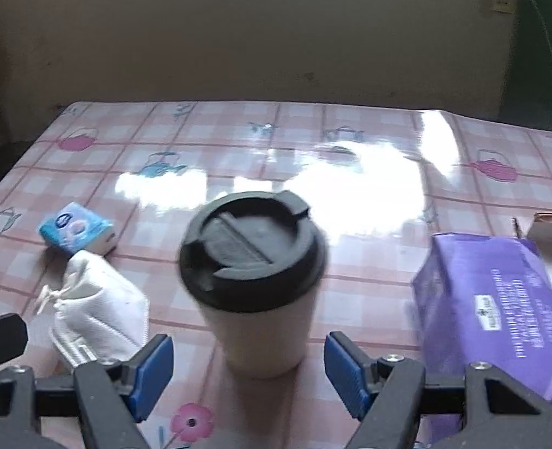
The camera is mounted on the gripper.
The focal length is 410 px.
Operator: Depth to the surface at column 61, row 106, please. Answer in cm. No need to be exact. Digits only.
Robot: 109
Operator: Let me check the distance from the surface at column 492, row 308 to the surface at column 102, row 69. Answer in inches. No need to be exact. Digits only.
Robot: 44
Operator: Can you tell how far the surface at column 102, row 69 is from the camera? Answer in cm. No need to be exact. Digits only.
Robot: 102
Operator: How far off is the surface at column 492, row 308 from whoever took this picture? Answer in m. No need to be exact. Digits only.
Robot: 0.22
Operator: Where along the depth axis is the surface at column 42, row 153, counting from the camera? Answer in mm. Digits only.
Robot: 490
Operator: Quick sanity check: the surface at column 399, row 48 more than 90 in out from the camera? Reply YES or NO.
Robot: NO.
